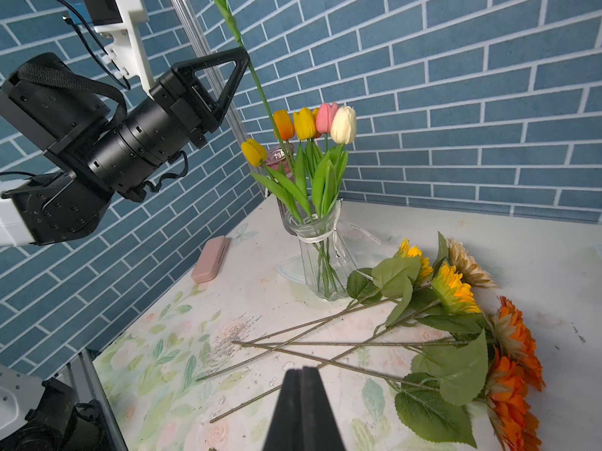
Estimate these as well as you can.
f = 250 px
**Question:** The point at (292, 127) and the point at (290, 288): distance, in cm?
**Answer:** Somewhere around 32.4 centimeters.

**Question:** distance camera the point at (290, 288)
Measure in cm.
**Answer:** Approximately 57.3 centimeters.

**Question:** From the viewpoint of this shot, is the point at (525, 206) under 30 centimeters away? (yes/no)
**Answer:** No.

